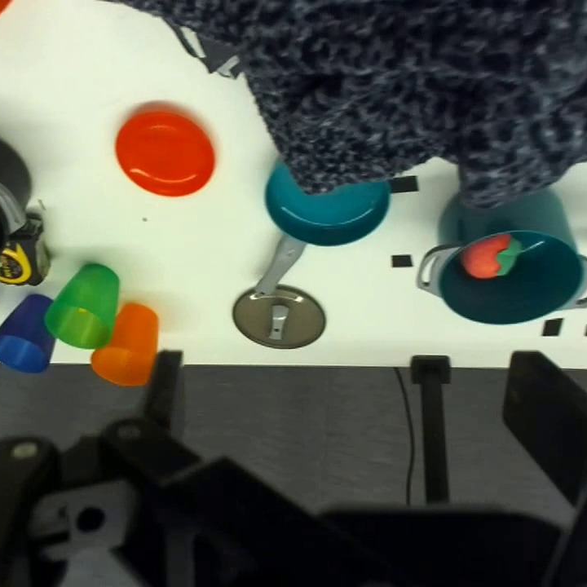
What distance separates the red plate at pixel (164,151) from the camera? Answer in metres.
0.565m

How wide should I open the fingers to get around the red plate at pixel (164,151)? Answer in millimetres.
94mm

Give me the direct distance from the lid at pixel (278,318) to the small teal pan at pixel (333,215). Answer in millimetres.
182mm

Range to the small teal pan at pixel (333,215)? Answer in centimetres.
58.3cm

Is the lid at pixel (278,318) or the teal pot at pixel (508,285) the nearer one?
the teal pot

